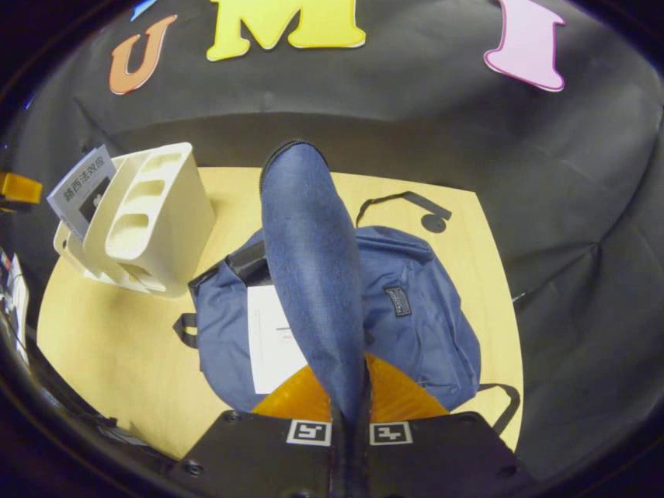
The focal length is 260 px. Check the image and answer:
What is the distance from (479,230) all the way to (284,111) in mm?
509

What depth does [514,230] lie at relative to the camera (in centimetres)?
57.7

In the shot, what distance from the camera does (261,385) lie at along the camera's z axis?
0.275 meters

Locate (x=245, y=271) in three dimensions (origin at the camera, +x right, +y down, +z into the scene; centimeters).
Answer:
(-12.5, 3.5, 35.7)

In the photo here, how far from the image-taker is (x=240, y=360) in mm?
301

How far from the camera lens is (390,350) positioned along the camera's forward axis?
0.294 meters

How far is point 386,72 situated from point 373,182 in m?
0.299

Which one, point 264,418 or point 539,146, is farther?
point 539,146

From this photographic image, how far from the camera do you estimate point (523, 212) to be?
0.527m

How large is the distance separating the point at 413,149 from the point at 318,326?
1.698ft

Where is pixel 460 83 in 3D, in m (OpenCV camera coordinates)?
(0.220, -0.344, 0.325)

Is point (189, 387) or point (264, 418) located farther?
point (189, 387)

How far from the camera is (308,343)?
0.106m

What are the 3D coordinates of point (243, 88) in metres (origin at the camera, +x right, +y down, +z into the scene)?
(-0.191, -0.386, 0.414)

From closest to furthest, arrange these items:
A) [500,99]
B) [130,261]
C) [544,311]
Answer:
[130,261]
[500,99]
[544,311]

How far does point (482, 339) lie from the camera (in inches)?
13.53

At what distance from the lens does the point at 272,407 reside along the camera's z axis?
8.2 cm

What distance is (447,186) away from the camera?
59.1 centimetres

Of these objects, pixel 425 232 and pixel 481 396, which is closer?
pixel 481 396

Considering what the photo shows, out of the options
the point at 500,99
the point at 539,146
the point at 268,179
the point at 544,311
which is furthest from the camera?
the point at 544,311

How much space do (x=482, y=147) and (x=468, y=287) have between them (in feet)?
1.110

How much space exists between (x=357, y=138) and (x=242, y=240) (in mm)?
333

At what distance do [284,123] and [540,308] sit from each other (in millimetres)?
983
